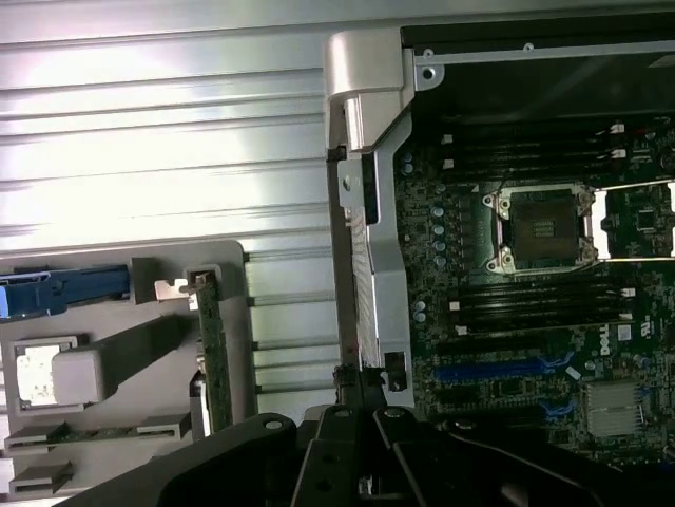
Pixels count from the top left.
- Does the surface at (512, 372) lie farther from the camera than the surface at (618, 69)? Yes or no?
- yes
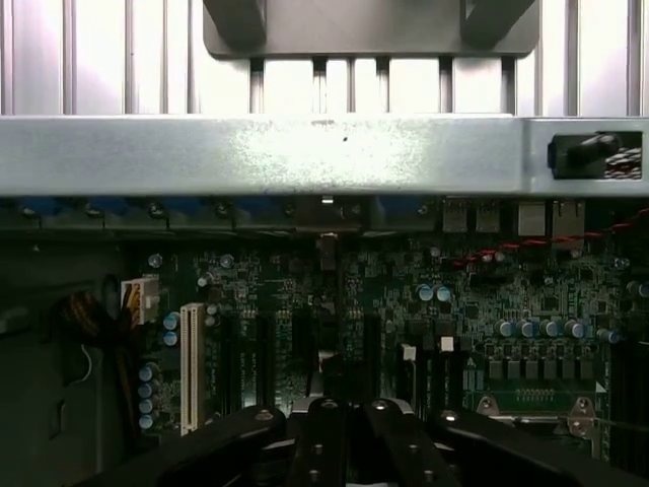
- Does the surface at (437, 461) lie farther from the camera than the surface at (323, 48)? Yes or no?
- no
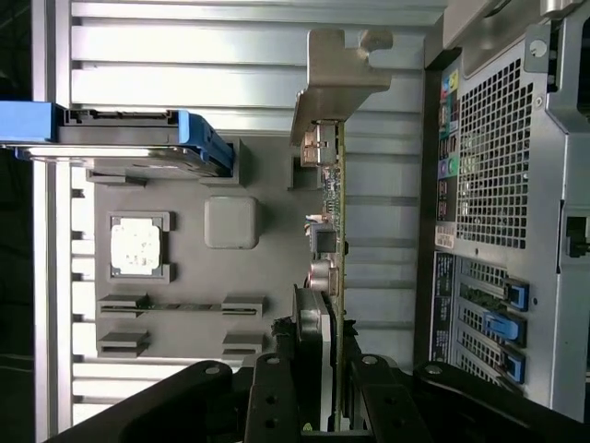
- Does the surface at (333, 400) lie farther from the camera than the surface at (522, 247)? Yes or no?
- no
